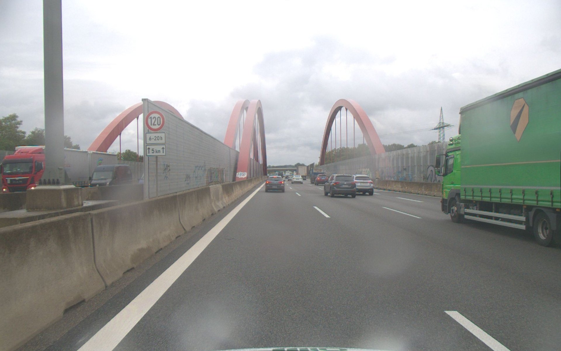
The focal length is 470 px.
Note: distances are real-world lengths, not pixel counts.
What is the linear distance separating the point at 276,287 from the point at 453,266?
3433 millimetres

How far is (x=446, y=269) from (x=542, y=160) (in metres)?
4.80

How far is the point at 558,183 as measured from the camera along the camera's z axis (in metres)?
10.3

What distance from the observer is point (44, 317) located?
4.61m

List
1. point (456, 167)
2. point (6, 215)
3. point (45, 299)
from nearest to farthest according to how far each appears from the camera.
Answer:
point (45, 299)
point (6, 215)
point (456, 167)

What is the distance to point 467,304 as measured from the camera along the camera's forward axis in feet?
18.6

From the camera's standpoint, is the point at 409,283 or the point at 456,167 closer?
the point at 409,283

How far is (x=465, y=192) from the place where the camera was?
607 inches

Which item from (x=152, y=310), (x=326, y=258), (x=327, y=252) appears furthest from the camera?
(x=327, y=252)

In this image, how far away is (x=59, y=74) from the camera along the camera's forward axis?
14535 millimetres

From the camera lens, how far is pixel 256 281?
22.5ft

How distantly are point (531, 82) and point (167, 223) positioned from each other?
9.18 meters

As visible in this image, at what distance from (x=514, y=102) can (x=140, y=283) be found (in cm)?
1022

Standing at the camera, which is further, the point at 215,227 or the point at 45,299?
the point at 215,227

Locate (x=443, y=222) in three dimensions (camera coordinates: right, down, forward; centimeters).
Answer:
(534, 161, 1592)

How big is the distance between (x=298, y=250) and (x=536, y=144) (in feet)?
20.5

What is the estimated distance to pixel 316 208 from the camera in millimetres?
22024

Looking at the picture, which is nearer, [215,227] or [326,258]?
[326,258]

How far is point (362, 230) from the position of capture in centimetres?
1339

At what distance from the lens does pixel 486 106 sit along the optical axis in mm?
13808

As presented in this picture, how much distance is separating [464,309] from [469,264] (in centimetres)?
281

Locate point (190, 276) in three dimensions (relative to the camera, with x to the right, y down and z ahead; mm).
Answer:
(-1435, 1502, 7145)

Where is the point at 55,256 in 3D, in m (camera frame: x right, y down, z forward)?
(-2.49, 0.86, 5.12)
